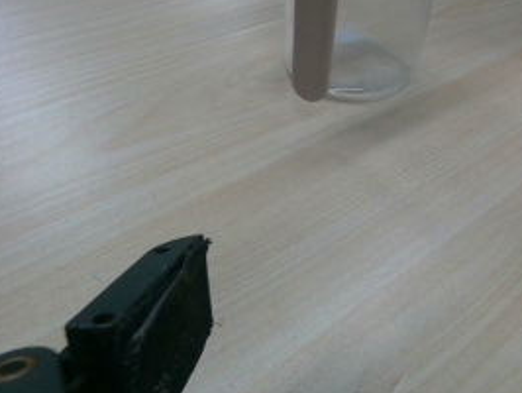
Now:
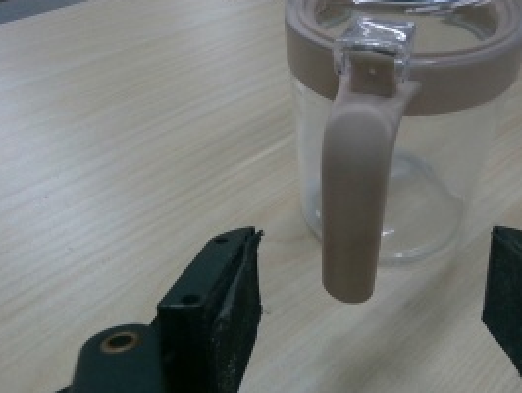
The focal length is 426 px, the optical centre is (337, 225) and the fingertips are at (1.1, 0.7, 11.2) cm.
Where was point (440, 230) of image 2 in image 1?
[389, 87]
